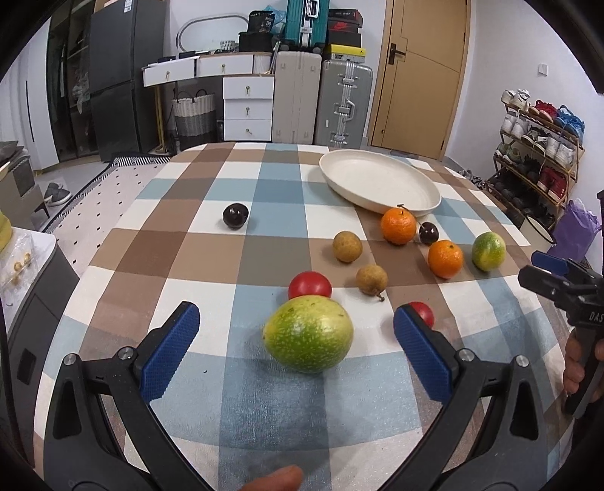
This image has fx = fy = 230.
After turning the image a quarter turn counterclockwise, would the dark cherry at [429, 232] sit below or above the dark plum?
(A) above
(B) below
A
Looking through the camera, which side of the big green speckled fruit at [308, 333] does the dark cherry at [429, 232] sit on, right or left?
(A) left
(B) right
B
